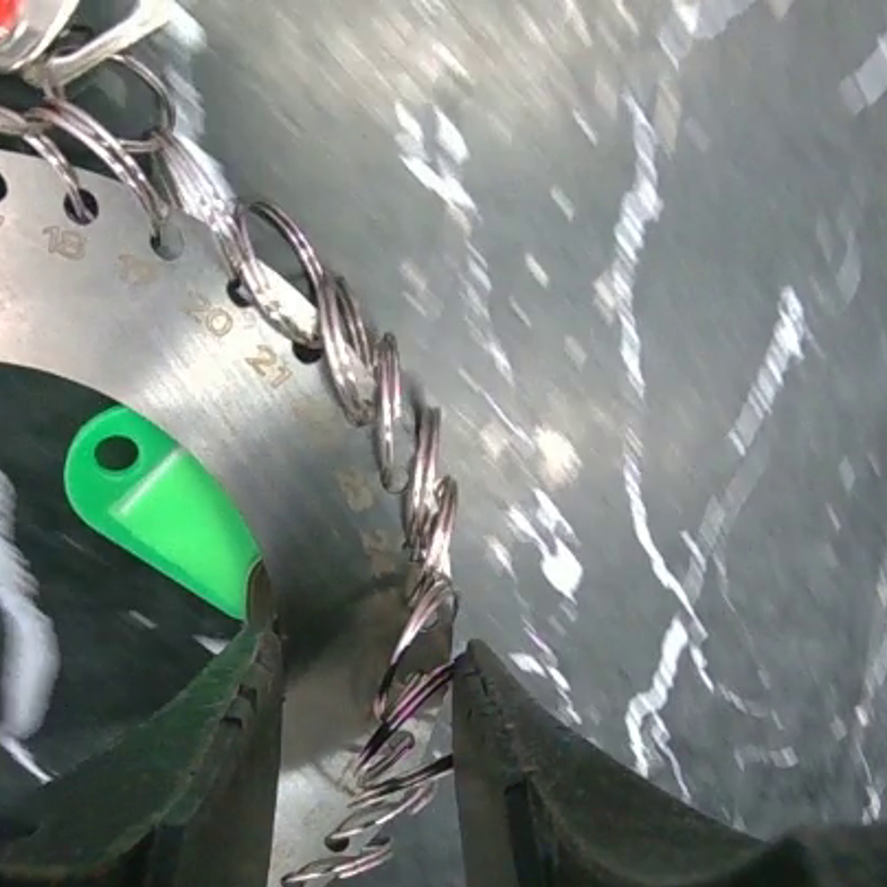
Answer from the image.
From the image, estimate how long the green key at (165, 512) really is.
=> About 3.4 cm.
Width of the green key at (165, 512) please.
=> Probably around 1.8 cm.
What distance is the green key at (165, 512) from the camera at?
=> 14.7 cm from the camera.
